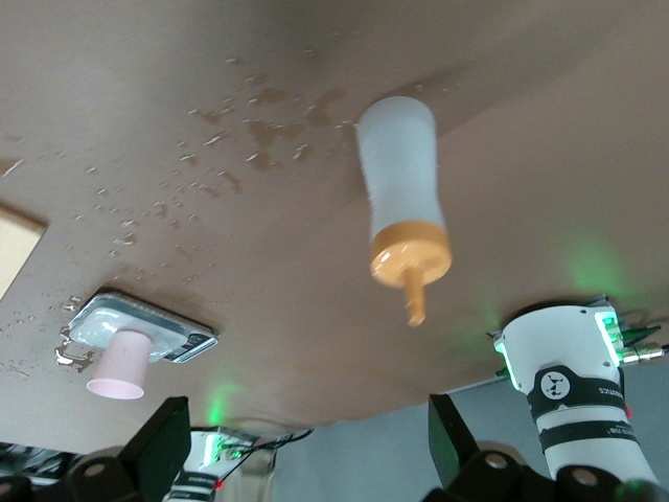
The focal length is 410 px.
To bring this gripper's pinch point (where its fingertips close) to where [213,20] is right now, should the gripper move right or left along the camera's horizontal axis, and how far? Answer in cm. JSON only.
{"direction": "left", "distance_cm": 8.2}

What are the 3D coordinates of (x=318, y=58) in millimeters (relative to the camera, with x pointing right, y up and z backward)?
(-15, 155, -322)

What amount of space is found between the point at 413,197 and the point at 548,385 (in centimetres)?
42.5

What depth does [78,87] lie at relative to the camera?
13.61 inches

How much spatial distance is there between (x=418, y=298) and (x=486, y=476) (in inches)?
6.51

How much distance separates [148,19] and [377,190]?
0.215 metres

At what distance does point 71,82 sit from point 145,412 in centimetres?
99.0

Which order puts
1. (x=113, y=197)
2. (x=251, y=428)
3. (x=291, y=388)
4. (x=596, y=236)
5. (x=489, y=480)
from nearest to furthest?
(x=489, y=480) → (x=113, y=197) → (x=596, y=236) → (x=291, y=388) → (x=251, y=428)

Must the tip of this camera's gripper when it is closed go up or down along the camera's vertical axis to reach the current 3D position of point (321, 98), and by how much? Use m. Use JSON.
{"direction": "up", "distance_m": 0.193}

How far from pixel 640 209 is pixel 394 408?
2.436 feet

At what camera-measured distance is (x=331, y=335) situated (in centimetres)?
70.1

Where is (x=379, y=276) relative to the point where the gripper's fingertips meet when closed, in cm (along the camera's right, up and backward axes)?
(4.0, 4.4, -10.9)

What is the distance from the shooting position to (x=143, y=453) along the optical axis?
0.114 m

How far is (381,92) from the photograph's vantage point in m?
0.345

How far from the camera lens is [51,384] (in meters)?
0.931

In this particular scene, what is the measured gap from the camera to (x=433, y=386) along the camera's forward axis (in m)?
0.889

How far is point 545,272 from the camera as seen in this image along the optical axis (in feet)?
1.789

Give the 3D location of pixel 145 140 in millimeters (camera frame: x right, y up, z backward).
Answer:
(-185, 108, -389)

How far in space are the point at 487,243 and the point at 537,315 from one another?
18.6 centimetres

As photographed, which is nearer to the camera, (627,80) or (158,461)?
(158,461)

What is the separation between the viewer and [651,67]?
32.2 cm

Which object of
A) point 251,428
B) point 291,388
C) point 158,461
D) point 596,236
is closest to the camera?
point 158,461

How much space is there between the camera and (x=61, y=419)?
117.0 centimetres

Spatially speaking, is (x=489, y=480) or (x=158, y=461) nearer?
(x=489, y=480)

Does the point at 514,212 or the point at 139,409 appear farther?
the point at 139,409

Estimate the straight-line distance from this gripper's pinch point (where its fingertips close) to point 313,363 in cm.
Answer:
65.9

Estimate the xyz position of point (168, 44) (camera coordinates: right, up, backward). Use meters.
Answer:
(-0.132, 0.164, -0.315)
